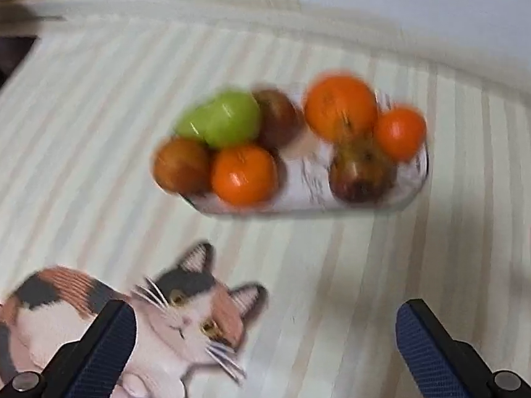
1. Does nudging the dull brownish fruit at (x=280, y=115) toward the left edge of the picture mean closing in on the brownish-red fruit at (x=180, y=168) sideways?
(A) no (B) yes
B
2. Turn this photo 90° to the right: does the brownish-red fruit at (x=180, y=168) end up below or above the dull brownish fruit at (x=280, y=115)?
(A) above (B) below
A
